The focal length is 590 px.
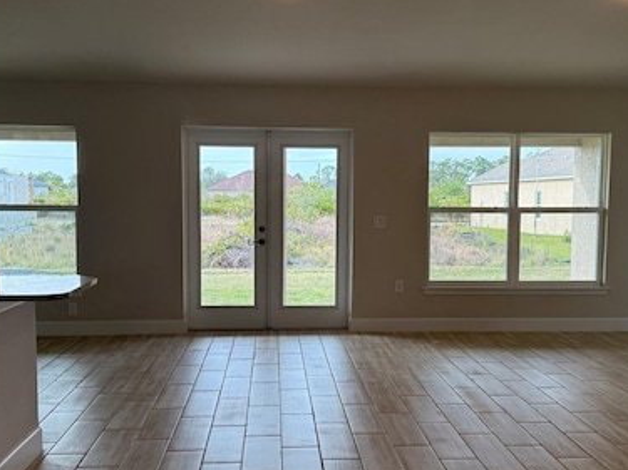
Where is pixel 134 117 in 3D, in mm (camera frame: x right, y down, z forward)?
(-1650, -1075, 5576)

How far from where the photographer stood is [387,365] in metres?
4.53

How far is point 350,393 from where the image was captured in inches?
150

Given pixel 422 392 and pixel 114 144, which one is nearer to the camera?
pixel 422 392

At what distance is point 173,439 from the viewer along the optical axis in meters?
3.07

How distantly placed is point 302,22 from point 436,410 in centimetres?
293

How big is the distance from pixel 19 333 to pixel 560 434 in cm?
278

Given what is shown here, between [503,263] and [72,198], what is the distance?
4.19m

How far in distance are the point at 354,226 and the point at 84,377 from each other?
2.75m

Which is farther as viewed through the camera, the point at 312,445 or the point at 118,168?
the point at 118,168

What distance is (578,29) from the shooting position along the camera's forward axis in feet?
15.2

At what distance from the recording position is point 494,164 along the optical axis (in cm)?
589

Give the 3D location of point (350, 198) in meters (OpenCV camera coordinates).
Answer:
(0.36, -0.35, 5.81)

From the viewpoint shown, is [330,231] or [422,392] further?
[330,231]

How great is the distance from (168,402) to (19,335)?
1.17 m

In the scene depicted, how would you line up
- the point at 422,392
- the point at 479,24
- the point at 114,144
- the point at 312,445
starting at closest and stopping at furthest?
the point at 312,445 < the point at 422,392 < the point at 479,24 < the point at 114,144

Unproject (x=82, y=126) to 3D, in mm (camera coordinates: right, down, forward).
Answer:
(-2108, -987, 5528)

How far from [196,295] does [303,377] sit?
2.02 m

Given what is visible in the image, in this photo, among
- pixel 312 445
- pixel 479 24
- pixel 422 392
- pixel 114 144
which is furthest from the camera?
pixel 114 144

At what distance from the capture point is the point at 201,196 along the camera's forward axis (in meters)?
5.77

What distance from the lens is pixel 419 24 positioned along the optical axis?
4.54 metres

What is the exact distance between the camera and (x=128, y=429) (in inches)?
127

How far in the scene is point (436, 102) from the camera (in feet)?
18.8
